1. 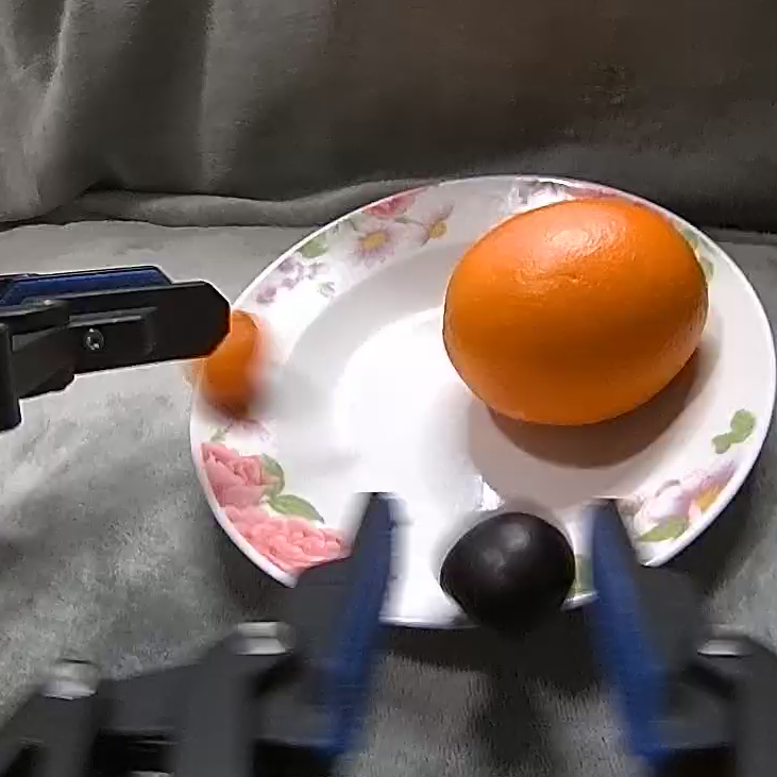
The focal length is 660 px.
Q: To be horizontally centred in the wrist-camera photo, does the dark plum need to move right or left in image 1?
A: left
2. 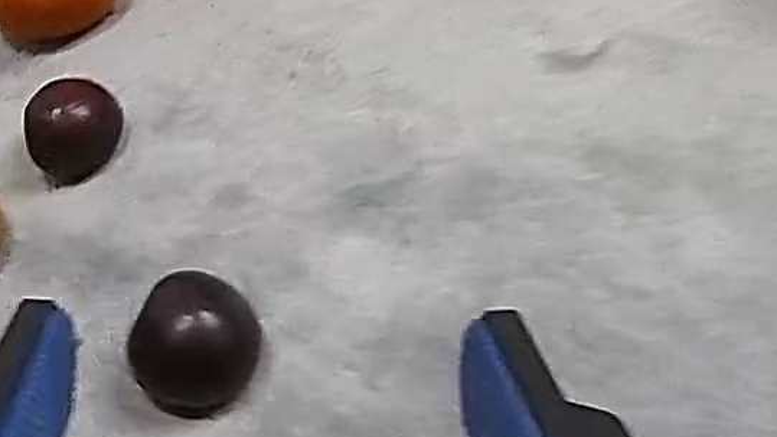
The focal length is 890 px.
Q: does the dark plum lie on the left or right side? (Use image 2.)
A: left
